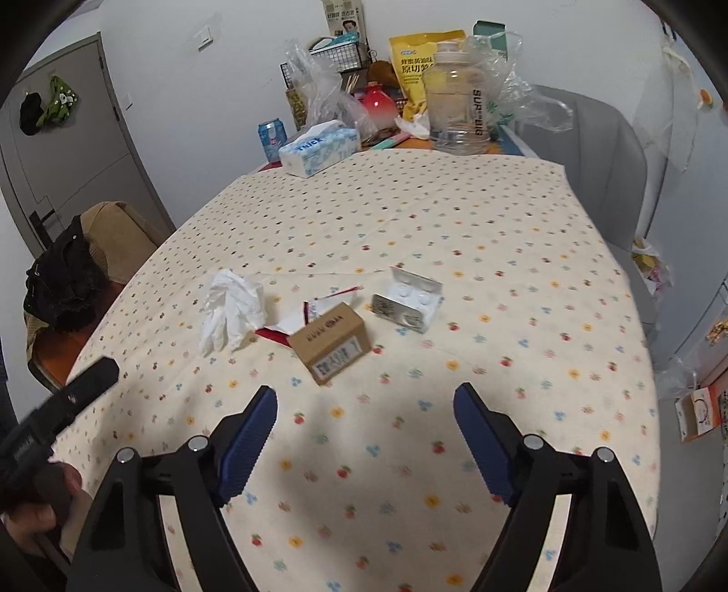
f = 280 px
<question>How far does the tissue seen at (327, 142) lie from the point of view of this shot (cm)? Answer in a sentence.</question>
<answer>The tissue seen at (327, 142) lies at roughly 43.9cm from the camera.</answer>
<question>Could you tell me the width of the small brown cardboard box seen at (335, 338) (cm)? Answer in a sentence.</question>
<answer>The real width of the small brown cardboard box seen at (335, 338) is roughly 4.5cm.</answer>
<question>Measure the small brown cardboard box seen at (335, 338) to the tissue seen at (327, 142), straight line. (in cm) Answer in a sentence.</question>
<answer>A straight line from the small brown cardboard box seen at (335, 338) to the tissue seen at (327, 142) would be 42.5cm long.</answer>
